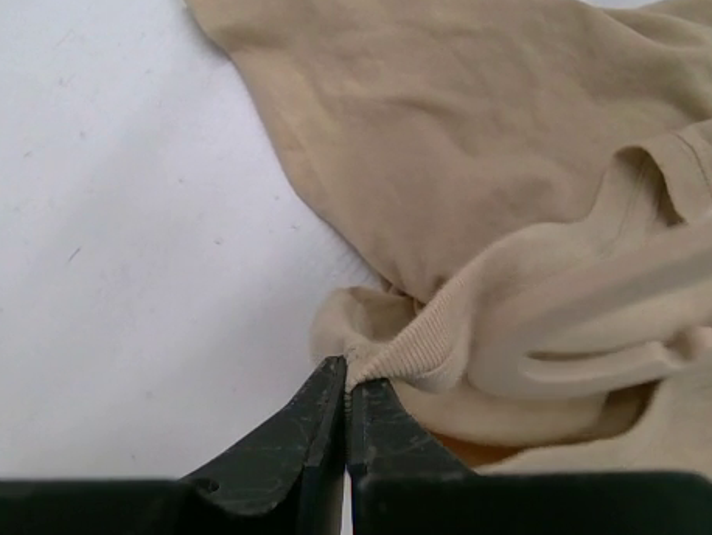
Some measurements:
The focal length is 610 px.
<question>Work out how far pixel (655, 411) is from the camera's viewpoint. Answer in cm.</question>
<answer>24.1</answer>
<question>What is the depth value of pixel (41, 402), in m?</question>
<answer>0.328</answer>
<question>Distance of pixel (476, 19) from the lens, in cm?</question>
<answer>31.5</answer>
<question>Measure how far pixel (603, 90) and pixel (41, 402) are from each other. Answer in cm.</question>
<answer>33.4</answer>
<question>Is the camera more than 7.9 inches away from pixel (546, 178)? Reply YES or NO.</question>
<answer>YES</answer>
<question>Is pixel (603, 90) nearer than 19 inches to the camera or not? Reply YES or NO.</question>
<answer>YES</answer>
